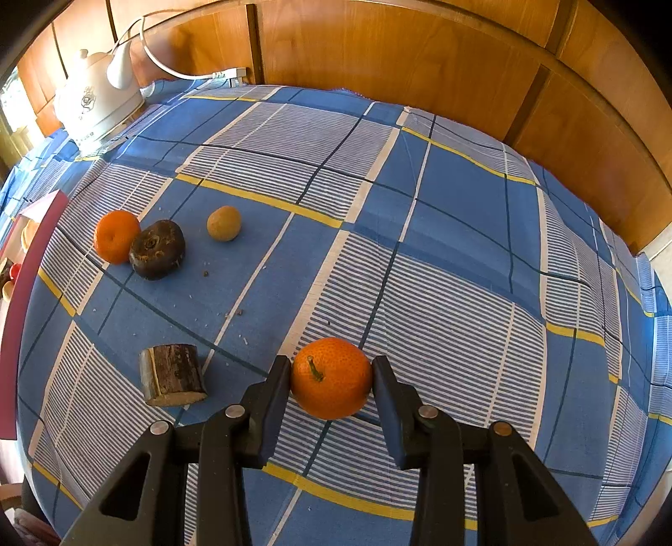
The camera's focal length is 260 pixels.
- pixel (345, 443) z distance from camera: 11.9 cm.
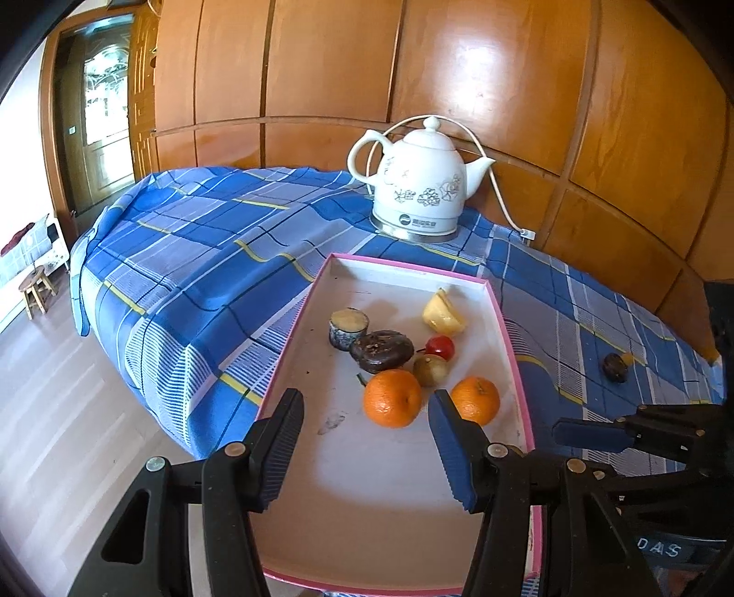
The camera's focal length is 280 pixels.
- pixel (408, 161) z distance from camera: 36.3 cm.
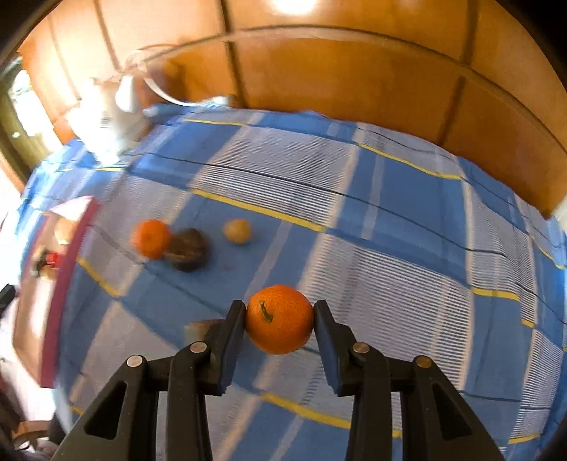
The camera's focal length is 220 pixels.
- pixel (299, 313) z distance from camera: 10.8 cm.
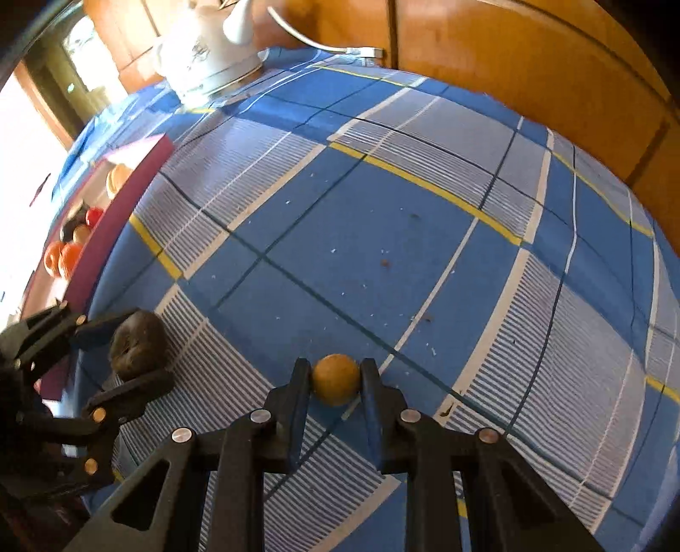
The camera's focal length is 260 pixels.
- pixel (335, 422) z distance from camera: 11.8 cm.
